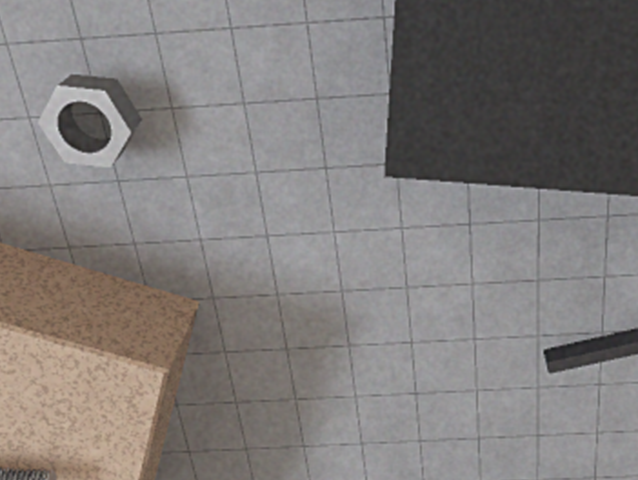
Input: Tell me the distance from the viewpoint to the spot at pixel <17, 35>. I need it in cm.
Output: Estimated at 18.6 cm.
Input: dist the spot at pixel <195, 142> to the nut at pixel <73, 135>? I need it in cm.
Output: About 2.4 cm, straight-line.
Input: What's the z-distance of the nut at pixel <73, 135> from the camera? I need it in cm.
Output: The depth is 19.0 cm.
